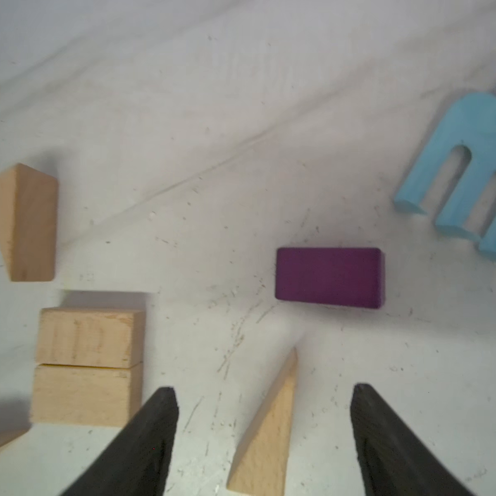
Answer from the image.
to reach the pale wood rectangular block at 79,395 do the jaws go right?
No

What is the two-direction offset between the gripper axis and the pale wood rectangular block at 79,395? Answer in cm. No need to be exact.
It's 10 cm to the left and 6 cm down in the gripper's frame.

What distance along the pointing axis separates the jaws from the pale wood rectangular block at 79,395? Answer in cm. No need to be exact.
4 cm along the approach axis.

